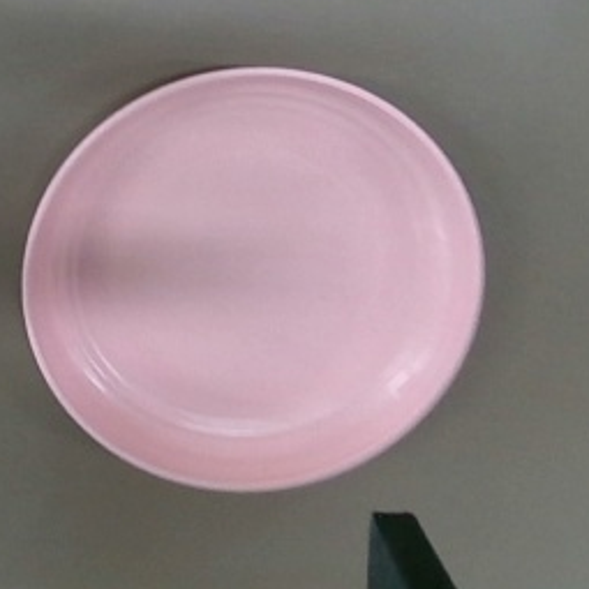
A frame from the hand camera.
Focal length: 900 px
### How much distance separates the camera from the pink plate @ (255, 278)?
Roughly 15.9 inches from the viewpoint.

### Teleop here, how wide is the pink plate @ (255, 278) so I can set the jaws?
I'd put it at 7.8 inches.

